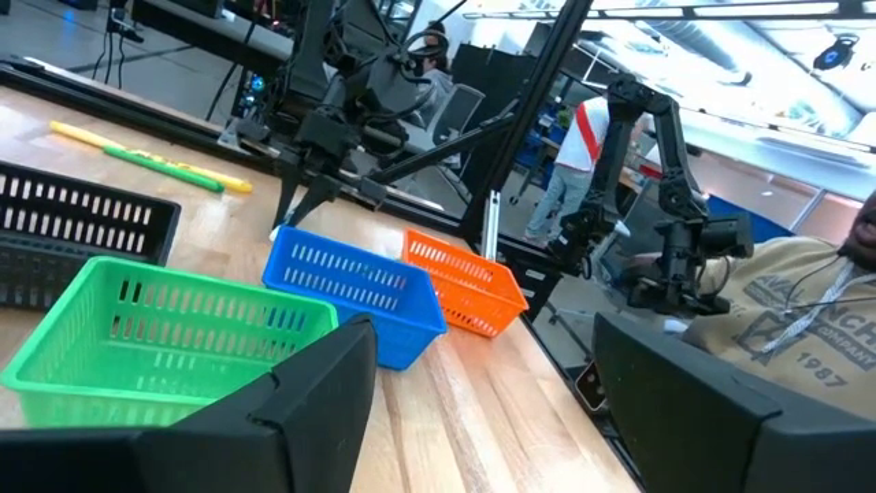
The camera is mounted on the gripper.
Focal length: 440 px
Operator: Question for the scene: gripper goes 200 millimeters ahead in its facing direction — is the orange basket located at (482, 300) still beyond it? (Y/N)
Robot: Y.
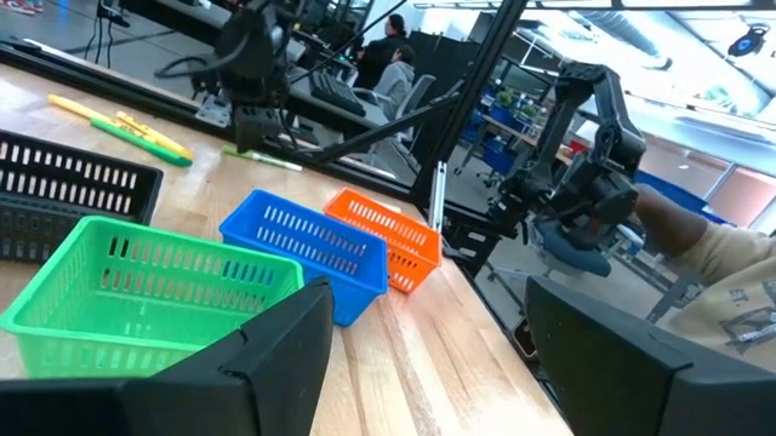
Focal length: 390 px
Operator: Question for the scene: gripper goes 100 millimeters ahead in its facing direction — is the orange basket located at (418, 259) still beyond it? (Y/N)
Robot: Y.
